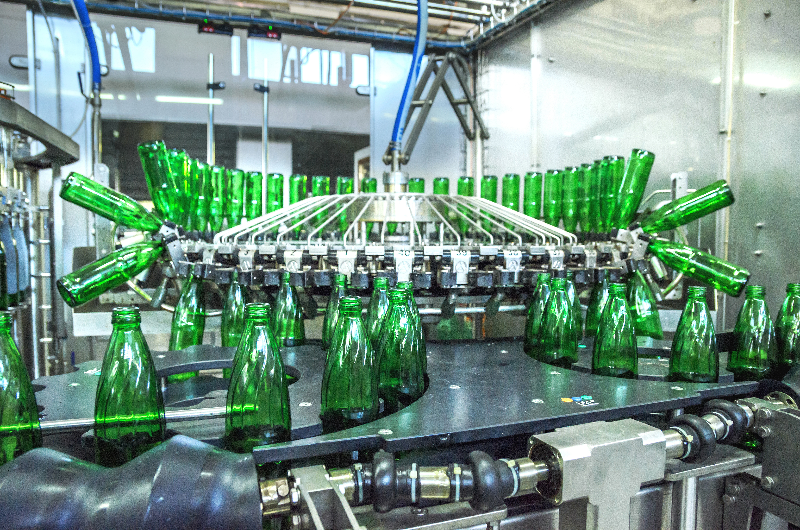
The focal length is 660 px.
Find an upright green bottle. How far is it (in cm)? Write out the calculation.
Pixel: (126, 395)
Opposite edges: (125, 462), (129, 306)
Size in the image = √((129 − 125)² + (462 − 306)²) = 156 px
Actual size ≈ 20.4 cm
Distance = focal length × actual size ÷ size in the image = 660 × 20.4 ÷ 156 = 86.3 cm
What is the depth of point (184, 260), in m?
1.265
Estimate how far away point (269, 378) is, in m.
0.879
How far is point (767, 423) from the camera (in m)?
0.919
